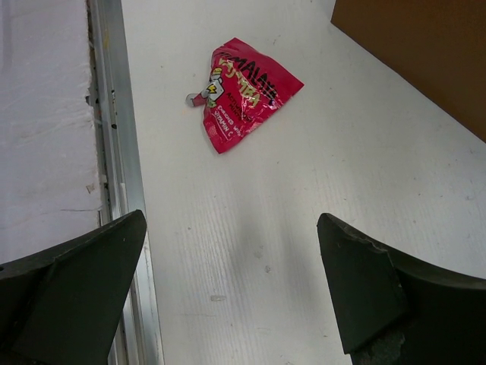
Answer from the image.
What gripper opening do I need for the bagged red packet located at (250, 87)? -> about 3.4in
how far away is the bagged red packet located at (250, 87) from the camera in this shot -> about 10.9in
